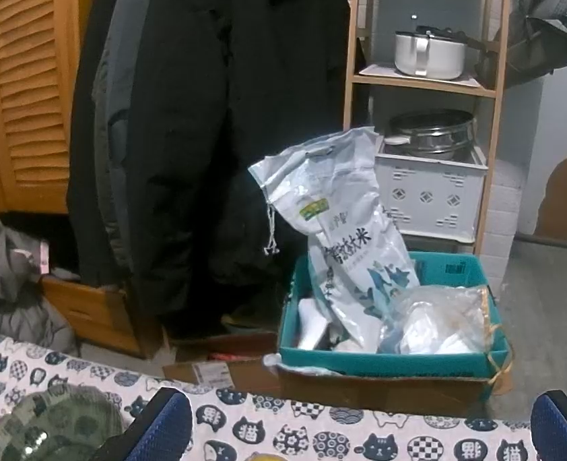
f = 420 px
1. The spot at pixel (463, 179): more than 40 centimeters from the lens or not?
Yes.
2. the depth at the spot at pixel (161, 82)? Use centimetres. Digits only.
62.0
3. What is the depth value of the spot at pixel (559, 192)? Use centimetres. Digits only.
141.1
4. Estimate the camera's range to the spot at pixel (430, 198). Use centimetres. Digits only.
77.0
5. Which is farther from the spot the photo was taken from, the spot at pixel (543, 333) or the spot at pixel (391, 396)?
spot at pixel (543, 333)
